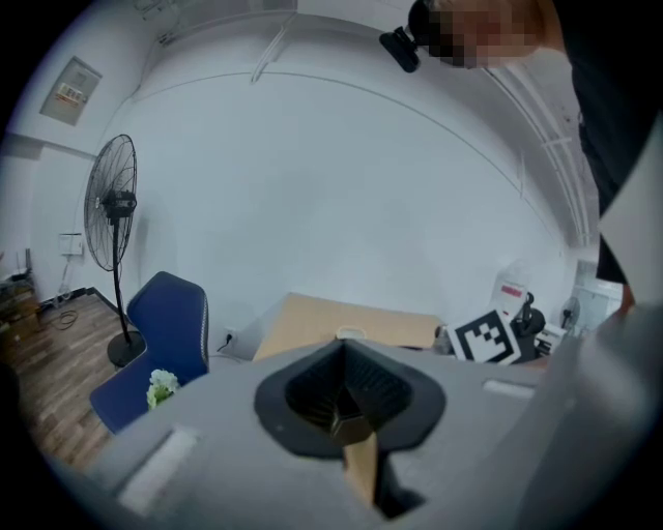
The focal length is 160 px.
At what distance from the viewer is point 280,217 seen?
0.793 m

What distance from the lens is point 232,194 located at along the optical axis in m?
0.735

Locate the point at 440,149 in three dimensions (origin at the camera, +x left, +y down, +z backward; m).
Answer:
(-0.740, -0.831, -0.868)

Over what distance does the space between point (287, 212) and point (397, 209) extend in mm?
632

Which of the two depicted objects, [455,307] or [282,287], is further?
[455,307]

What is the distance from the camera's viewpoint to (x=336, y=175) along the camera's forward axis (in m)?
0.804

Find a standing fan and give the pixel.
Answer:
[117,208]

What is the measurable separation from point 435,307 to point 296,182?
122.4cm

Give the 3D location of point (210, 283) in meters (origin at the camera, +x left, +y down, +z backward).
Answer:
(0.763, 0.118, -0.775)

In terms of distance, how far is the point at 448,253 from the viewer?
0.965 meters

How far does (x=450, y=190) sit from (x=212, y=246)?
1.577m

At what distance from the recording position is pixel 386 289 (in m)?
0.926

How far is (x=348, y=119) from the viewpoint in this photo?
764 mm

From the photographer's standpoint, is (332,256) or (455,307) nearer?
(332,256)

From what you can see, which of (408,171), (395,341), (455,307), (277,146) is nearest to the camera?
(395,341)

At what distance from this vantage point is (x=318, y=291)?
2.840 ft

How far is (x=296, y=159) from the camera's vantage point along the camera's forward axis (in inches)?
30.00

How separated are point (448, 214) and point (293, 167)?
103.7 centimetres
